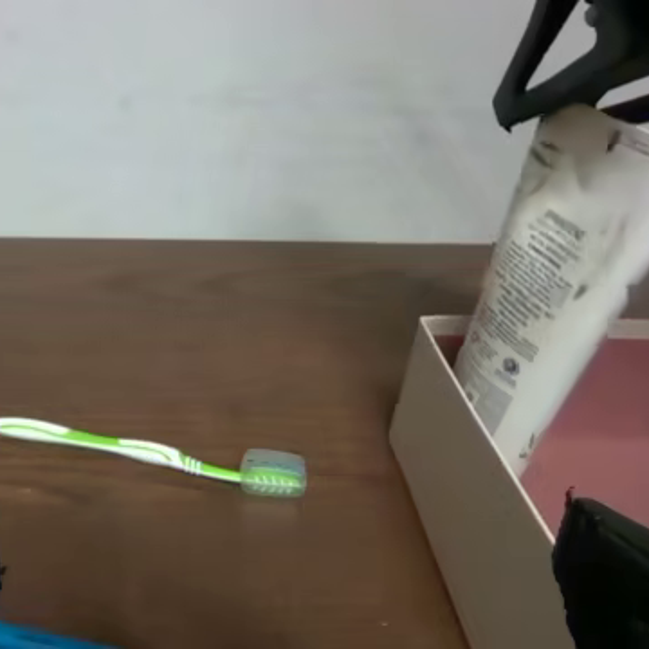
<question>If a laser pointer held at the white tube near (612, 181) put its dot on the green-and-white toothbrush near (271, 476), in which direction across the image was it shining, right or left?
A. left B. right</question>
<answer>A</answer>
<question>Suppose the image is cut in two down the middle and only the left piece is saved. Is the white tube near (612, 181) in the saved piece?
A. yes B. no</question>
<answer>B</answer>
